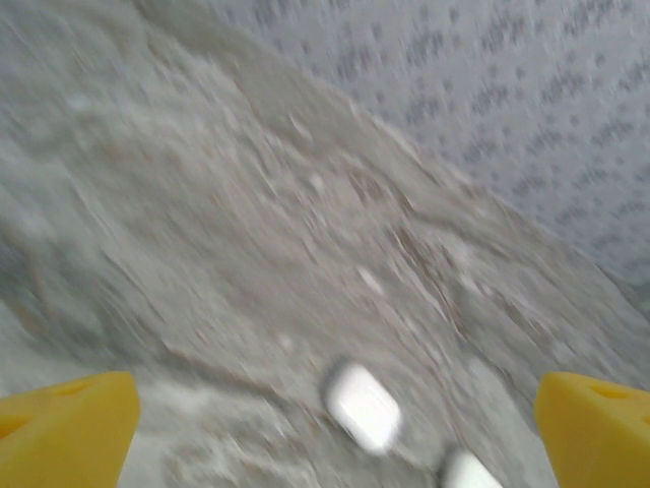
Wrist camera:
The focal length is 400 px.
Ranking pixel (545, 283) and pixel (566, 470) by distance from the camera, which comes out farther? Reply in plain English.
Pixel (545, 283) is farther.
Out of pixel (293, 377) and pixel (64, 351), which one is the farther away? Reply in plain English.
I'd go with pixel (293, 377).
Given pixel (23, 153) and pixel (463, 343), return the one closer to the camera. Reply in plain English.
It's pixel (23, 153).
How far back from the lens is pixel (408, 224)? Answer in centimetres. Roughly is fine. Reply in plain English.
45 centimeters.
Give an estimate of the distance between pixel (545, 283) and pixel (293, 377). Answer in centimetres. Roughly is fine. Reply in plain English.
Looks like 46 centimeters.
